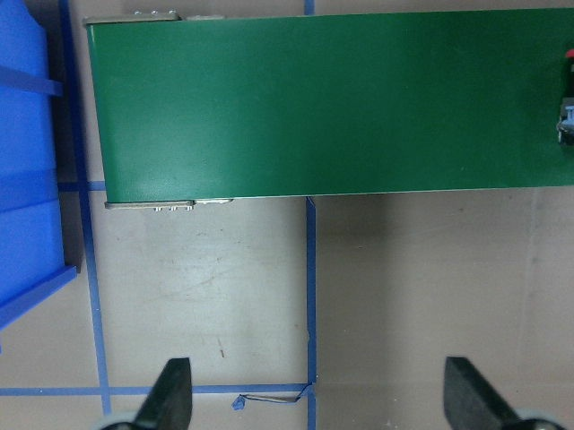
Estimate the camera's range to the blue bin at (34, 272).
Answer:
39.0 centimetres
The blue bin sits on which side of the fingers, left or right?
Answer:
left
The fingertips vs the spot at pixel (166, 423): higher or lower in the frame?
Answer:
higher
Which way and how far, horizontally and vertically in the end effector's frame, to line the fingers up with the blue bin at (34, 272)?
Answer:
left 25.4 centimetres and down 2.1 centimetres
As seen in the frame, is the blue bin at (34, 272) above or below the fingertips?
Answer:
above
